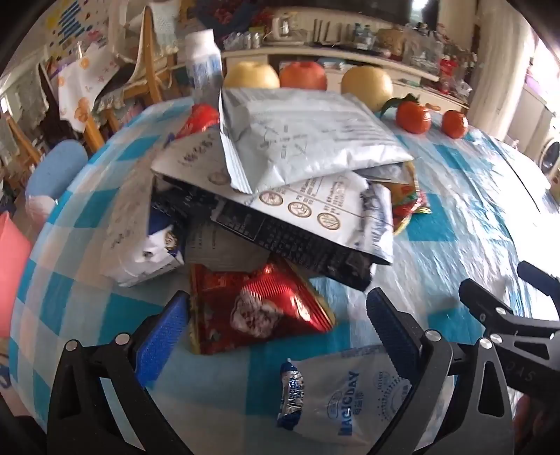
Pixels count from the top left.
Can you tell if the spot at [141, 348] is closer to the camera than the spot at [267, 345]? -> Yes.
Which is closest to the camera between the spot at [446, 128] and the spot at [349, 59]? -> spot at [446, 128]
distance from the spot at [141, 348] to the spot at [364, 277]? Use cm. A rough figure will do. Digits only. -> 10
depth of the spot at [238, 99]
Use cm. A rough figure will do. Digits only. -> 10
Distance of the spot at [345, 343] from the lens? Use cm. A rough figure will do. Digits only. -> 10
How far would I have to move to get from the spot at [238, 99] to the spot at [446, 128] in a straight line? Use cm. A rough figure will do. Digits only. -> 35
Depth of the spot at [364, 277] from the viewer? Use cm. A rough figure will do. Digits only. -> 10
